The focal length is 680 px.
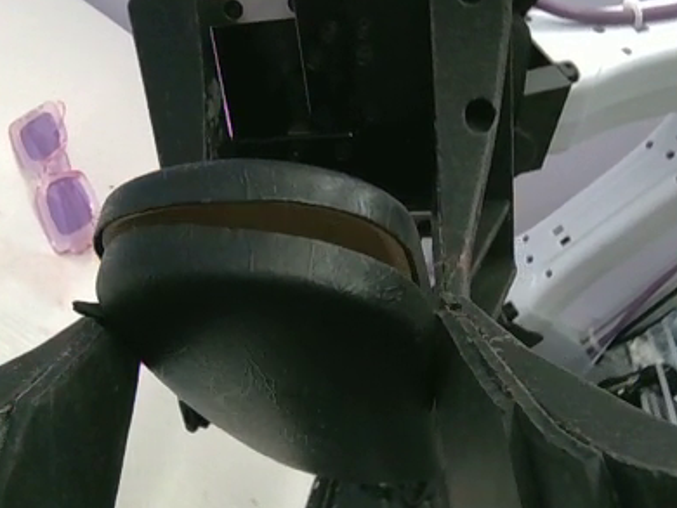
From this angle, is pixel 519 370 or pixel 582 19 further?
pixel 582 19

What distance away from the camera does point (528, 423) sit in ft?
0.28

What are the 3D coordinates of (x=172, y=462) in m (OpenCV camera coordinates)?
(-0.109, 0.137, 0.449)

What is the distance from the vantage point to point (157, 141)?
19.4 cm

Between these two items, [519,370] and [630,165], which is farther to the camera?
[630,165]

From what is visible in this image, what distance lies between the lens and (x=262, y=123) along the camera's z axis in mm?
223

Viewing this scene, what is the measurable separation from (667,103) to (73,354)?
0.36 m

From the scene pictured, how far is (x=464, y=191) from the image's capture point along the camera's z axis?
176 millimetres

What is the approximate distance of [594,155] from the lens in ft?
2.52

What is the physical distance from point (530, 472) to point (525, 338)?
457 mm

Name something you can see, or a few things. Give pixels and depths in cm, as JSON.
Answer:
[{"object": "purple sunglasses", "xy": [51, 177], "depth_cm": 52.9}]

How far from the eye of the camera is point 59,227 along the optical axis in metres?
0.51

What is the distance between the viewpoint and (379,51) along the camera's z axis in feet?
0.65

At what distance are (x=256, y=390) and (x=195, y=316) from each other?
2.3cm

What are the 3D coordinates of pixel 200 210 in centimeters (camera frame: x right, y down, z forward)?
(-2.2, -0.7, 10.8)

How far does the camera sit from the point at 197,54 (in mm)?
190

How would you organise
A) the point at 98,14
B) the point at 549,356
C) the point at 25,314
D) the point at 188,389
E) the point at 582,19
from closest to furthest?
the point at 188,389
the point at 582,19
the point at 25,314
the point at 98,14
the point at 549,356

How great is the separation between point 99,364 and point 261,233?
4.0cm
